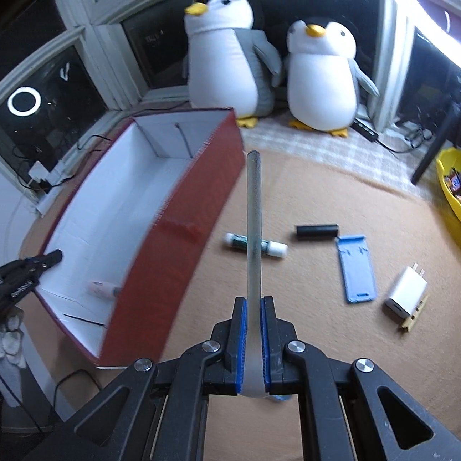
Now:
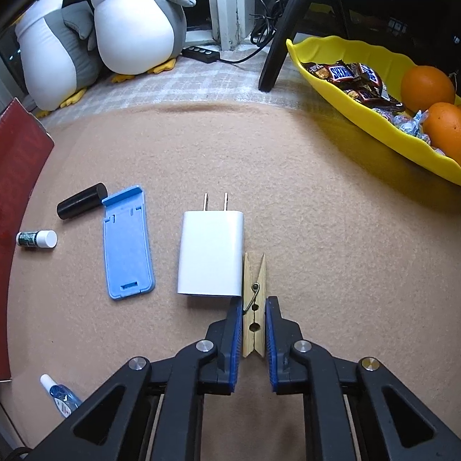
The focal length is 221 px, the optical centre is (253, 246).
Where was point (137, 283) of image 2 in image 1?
[367, 294]
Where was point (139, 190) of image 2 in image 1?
[363, 238]
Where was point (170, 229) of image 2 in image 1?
[382, 267]
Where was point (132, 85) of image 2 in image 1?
[316, 139]
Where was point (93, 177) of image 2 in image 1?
[317, 215]
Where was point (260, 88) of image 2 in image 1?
[412, 182]
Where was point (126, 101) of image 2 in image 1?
[318, 154]
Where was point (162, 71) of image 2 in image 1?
[339, 136]
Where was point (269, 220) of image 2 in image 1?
[425, 271]
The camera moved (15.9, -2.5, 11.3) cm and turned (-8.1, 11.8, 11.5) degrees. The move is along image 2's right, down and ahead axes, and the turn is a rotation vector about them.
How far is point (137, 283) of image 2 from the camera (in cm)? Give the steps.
Same point in image 1: (367, 294)
Lens distortion: too large to triangulate
Estimated depth: about 12.9 cm
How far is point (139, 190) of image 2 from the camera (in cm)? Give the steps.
Same point in image 1: (363, 238)
Lens distortion: too large to triangulate
Estimated depth: about 14.6 cm
